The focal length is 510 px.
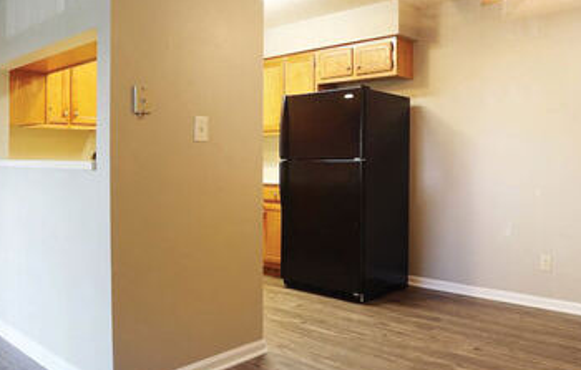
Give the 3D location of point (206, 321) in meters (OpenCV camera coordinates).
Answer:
(-0.43, 0.70, 2.64)

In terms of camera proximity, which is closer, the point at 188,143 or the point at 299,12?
the point at 188,143

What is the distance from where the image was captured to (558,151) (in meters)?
3.78

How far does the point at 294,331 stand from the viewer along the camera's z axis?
10.9 feet

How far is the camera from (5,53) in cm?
310

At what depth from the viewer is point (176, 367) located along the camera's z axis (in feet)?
8.21

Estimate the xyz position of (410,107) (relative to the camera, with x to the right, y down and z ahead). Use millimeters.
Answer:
(1070, -700, 4507)

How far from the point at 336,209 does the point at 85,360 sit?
7.27 feet

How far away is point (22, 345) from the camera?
2.95m

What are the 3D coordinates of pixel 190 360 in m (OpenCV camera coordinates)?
(-0.50, 0.87, 2.56)

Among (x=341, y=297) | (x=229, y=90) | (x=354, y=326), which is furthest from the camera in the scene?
(x=341, y=297)

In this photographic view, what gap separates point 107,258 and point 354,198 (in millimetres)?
2179

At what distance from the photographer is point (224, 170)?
2712 millimetres

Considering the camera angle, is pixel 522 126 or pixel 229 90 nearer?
pixel 229 90

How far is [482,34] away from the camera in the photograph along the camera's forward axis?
13.5 ft

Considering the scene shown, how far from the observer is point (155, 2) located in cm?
233

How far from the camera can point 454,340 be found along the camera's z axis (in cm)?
316

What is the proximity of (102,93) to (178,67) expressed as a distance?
0.40m

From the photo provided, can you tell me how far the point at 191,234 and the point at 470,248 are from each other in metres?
2.60

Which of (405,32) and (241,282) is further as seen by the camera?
(405,32)

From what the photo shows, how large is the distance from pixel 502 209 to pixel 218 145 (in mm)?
2522

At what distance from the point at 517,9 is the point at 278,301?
2942mm

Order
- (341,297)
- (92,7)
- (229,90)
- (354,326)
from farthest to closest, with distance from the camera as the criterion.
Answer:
(341,297) > (354,326) > (229,90) > (92,7)
